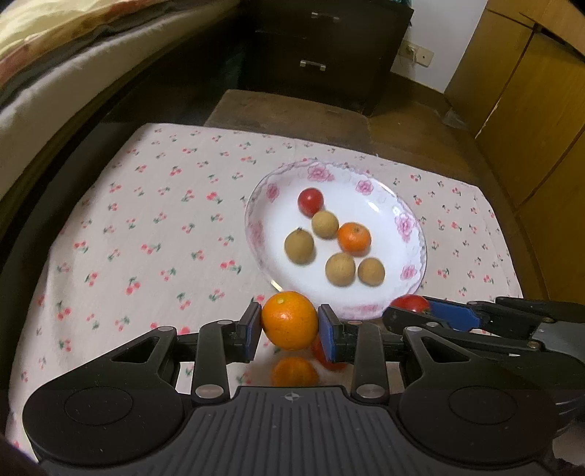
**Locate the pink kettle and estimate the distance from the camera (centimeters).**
Can't see any pink kettle.

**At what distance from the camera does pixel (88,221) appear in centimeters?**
23.8

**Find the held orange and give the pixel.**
(290,319)

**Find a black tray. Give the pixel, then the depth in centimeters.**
Not in frame.

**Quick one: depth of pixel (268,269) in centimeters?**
22.7

